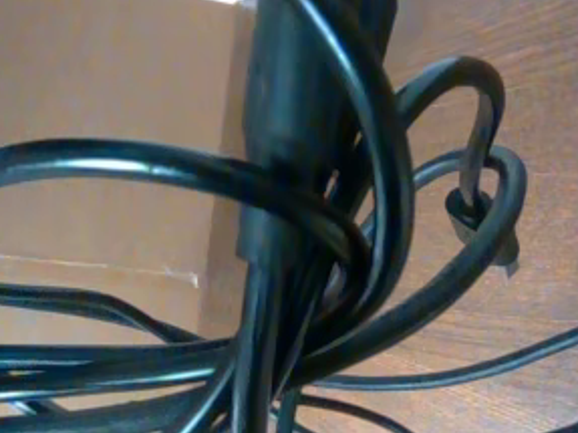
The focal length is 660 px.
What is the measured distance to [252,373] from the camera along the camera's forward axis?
0.274 ft

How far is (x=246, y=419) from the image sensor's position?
0.269 feet

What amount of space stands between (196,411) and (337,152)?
0.133 ft

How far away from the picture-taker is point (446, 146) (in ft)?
1.475

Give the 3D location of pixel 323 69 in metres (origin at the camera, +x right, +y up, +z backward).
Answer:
(0.004, 0.017, -0.079)

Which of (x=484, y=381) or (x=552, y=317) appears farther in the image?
(x=484, y=381)

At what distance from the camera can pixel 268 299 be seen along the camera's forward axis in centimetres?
8.5

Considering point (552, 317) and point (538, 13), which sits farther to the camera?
point (538, 13)

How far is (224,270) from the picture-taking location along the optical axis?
2.837 ft

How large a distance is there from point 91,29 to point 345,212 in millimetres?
892

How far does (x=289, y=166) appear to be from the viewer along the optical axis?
8.3 centimetres

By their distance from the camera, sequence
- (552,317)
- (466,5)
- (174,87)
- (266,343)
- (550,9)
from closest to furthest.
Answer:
1. (266,343)
2. (552,317)
3. (550,9)
4. (466,5)
5. (174,87)

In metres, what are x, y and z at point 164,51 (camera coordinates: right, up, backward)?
(-0.179, 0.236, -0.932)

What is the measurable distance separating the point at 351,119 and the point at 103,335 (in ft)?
2.790

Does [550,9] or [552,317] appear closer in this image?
[552,317]

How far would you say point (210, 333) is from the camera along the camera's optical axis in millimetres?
883

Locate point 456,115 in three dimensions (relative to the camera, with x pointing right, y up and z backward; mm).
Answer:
(110, 67, -442)

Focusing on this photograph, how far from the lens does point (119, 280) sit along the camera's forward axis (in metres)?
0.902

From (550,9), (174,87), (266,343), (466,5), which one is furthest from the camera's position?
(174,87)

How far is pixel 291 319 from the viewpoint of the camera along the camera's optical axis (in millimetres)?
88

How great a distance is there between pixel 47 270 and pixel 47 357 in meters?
0.819

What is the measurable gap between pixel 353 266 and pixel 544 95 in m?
0.318

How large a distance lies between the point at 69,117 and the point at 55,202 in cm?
11.7
